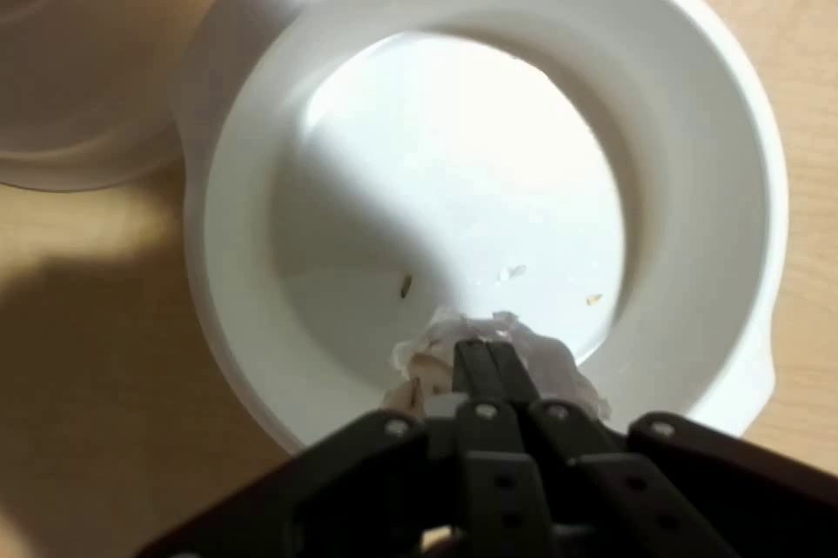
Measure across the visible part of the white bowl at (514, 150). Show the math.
Real size ≈ 21.1 cm
Edge pixels: (186, 227), (787, 206)
Apparent size = sqrt((787 - 186)^2 + (227 - 206)^2) = 601 px
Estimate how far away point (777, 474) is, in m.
0.106
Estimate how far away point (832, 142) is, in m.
0.300
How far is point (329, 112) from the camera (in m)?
0.290
